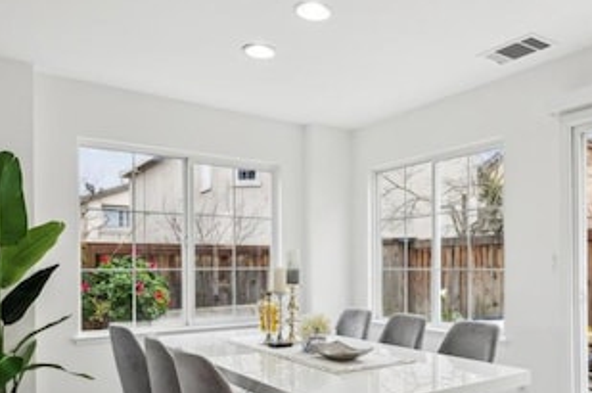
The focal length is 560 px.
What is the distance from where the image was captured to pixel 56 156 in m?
4.22

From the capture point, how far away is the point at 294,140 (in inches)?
206

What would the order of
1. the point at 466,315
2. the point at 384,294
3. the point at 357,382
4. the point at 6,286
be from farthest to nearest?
1. the point at 384,294
2. the point at 466,315
3. the point at 6,286
4. the point at 357,382

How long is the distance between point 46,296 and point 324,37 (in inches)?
98.4

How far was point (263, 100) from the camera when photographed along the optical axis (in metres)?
4.59

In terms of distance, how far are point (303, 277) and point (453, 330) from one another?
209 centimetres

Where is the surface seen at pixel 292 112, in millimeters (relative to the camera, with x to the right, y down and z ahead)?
(10, -680, 4879)

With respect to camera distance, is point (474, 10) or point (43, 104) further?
point (43, 104)

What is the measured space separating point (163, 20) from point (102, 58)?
0.80 metres

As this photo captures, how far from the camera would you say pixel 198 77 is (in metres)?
4.12

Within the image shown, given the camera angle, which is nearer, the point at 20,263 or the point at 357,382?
the point at 357,382

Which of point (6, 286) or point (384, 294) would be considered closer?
point (6, 286)

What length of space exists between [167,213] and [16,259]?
145 centimetres

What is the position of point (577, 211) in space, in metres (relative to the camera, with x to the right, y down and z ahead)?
(1.72, 0.08, 3.17)

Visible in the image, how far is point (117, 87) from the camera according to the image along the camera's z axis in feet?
14.6

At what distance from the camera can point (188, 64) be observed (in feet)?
12.7

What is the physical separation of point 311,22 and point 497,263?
6.77 ft

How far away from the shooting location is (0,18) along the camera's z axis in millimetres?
3389

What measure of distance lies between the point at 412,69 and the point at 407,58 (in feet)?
0.68

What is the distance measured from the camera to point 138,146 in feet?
14.9

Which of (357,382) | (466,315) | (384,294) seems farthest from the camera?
(384,294)

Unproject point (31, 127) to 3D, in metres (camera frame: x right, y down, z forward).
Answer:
(-1.62, -0.40, 4.01)

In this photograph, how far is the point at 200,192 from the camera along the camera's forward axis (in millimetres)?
4850
